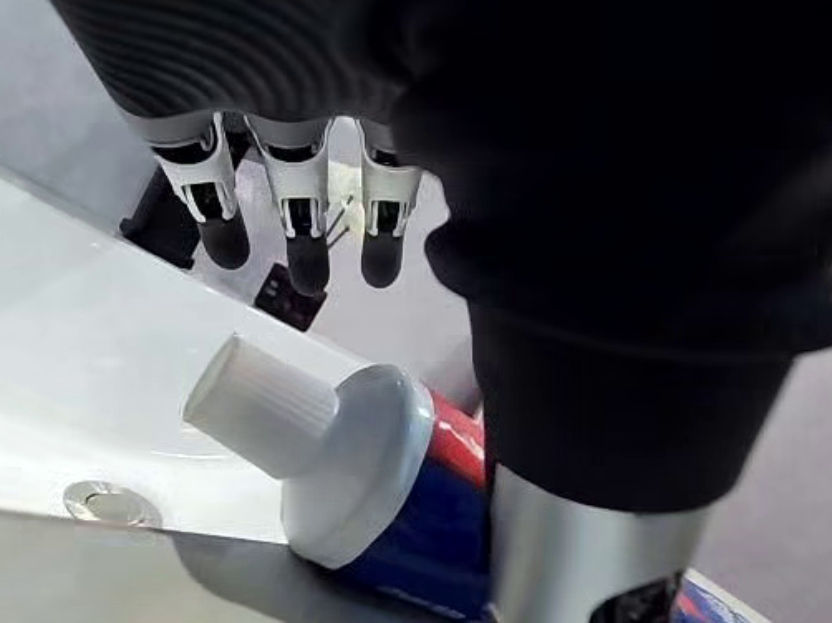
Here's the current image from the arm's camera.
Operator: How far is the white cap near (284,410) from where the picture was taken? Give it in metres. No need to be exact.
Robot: 0.11 metres
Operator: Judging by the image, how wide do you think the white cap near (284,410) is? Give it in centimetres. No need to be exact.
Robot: 3 centimetres
